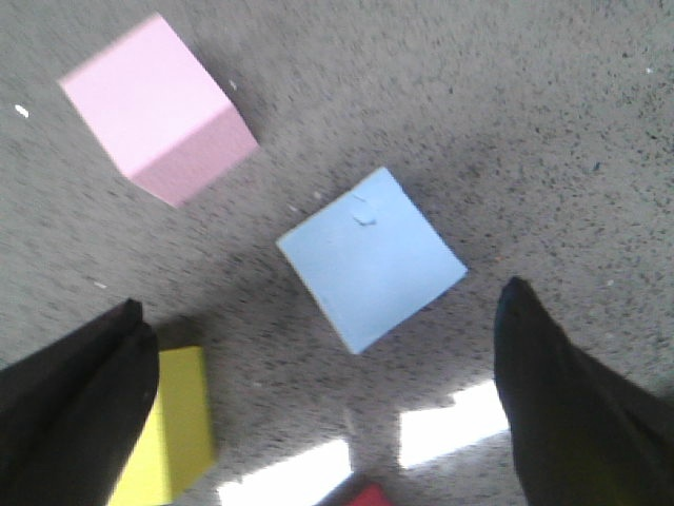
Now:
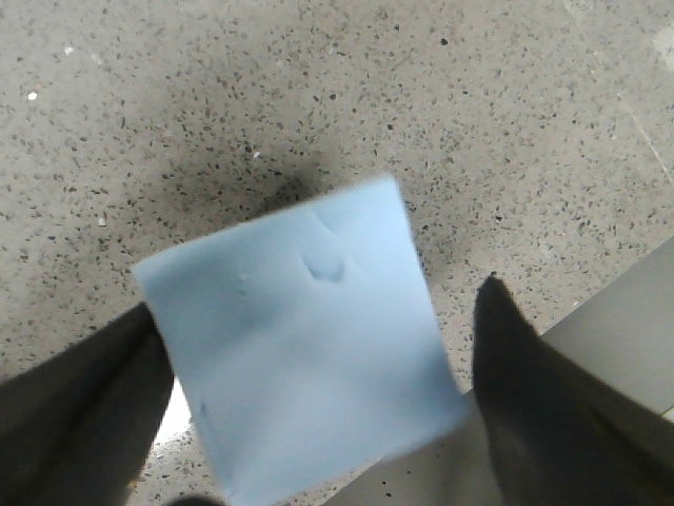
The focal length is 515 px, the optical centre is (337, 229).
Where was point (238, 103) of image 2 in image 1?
[656, 298]
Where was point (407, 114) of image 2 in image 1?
out of view
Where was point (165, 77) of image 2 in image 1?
[598, 267]
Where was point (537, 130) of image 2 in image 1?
out of view
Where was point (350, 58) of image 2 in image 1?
out of view
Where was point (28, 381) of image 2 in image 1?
on the gripper
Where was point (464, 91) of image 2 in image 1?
out of view
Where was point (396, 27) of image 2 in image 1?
out of view
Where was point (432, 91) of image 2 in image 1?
out of view
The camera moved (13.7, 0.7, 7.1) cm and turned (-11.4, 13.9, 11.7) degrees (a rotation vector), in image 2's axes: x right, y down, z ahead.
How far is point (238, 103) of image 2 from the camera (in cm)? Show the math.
Same point in image 1: (656, 298)
Lens distortion: small
Without the rotation = (656, 298) rotated by (11.4, -13.9, -11.7) degrees = (501, 146)
Shift in x = 501 − 238 = 263 px
Pixels from centre = 501 − 337 = 164 px
Depth = (focal length × move right − pixels from centre × move ahead) ÷ shift = (515 × 13.7 − 164 × 7.1) ÷ 263 = (7055.5 − 1164.4) ÷ 263 = 5891.1 ÷ 263 = 22.4 cm
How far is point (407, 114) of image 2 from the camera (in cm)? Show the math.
Same point in image 1: out of view, so can't triangulate
Depth ≈ 23.9 cm
